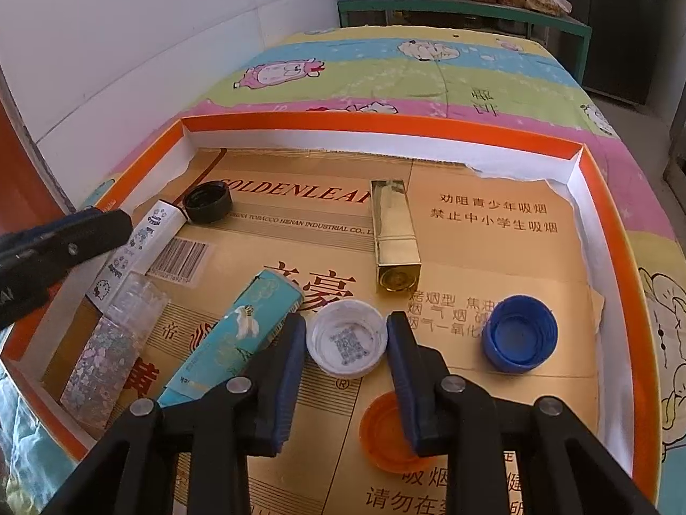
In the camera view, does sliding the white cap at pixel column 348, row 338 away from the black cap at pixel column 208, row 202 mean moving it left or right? right
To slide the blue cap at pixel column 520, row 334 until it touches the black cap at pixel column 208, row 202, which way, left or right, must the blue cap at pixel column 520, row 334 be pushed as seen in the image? left
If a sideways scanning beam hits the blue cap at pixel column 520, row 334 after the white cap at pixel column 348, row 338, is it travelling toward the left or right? right
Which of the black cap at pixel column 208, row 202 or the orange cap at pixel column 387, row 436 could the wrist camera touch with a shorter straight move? the orange cap
